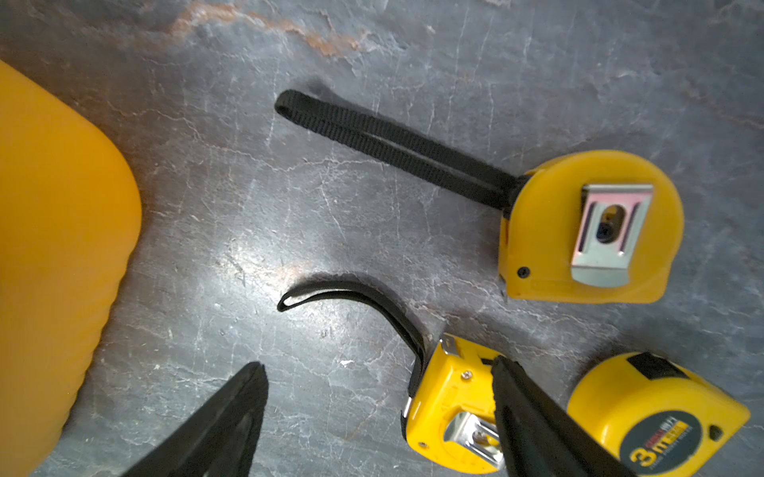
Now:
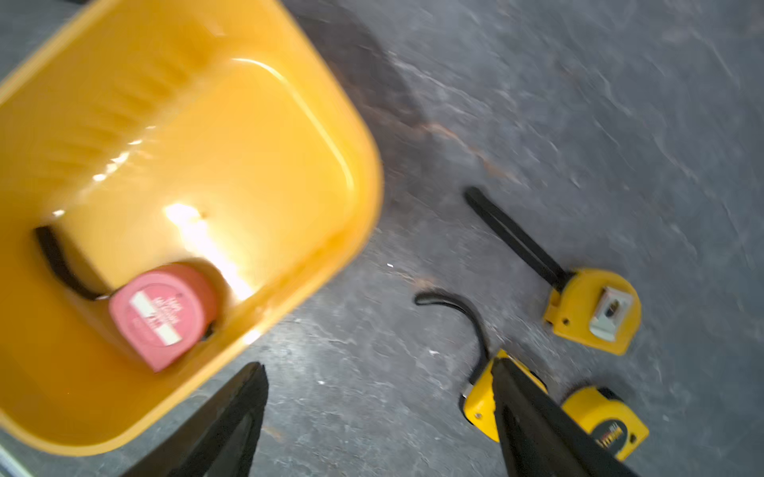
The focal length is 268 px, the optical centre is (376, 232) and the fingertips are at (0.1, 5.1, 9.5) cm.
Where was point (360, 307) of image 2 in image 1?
[221, 330]
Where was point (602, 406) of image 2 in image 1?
[640, 393]
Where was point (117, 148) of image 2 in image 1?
out of view
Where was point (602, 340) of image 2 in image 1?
[601, 288]
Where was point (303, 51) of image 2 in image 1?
out of view
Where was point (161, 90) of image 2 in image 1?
out of view
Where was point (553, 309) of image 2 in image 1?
[504, 253]
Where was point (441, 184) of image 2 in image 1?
[253, 109]
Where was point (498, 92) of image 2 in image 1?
out of view
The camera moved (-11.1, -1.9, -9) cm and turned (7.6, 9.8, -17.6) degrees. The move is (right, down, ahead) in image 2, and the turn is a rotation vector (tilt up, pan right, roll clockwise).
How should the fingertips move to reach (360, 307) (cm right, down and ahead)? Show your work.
Same point in image 1: (221, 330)
Lens distortion: small
Corrected for the turn = (221, 330) rotated by (-7.6, -9.8, 17.6) degrees = (108, 318)
Shift in x = 108 - 360 = -252 px
Pixels from centre = 108 - 376 = -268 px
Depth = (focal length * move right - pixels from centre * move ahead) / shift = (268 * (-11.1) - (-268) * (-9)) / (-252) = (-2974.8 - 2412) / (-252) = -5386.8 / (-252) = 21.4 cm
Right of the camera ≈ -1.3 cm
Down from the camera ≈ 5.6 cm
Offset = (right, down, depth) - fingertips = (-1.3, 5.6, 21.4) - (0.1, 5.1, 9.5) = (-1.4, 0.5, 11.9) cm
If I closed now, would that point be between the fingertips? no
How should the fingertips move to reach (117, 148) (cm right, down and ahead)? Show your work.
Same point in image 1: out of view, so can't triangulate
Estimated depth ≈ 18.6 cm
Right of the camera ≈ -18.0 cm
Down from the camera ≈ -5.5 cm
Offset = (right, down, depth) - fingertips = (-18.0, -5.5, 18.6) - (0.1, 5.1, 9.5) = (-18.1, -10.6, 9.1) cm
If I closed now, would that point be between the fingertips? no
